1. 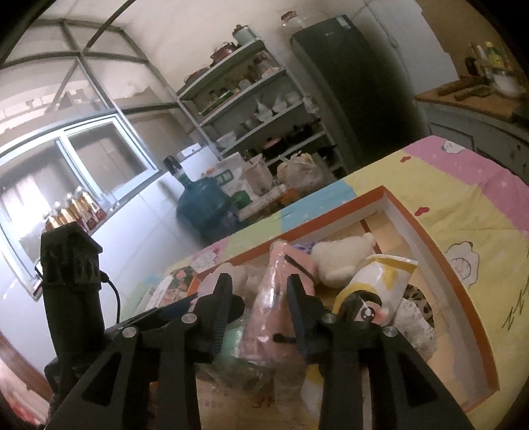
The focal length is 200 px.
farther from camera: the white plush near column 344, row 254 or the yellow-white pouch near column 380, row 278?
white plush
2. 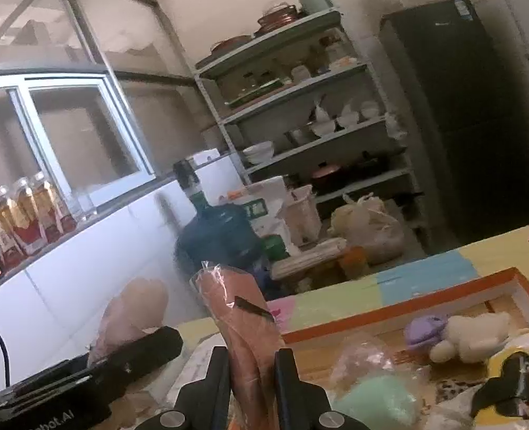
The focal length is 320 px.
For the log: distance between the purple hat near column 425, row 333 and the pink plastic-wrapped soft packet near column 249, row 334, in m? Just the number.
0.19
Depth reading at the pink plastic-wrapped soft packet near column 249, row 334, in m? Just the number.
0.12
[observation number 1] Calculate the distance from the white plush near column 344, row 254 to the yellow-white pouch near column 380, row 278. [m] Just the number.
0.05
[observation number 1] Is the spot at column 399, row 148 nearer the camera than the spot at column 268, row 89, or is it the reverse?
spot at column 399, row 148
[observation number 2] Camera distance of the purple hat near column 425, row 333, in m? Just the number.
0.24
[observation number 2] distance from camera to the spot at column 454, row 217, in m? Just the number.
1.80
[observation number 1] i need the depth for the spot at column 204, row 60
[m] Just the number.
1.61
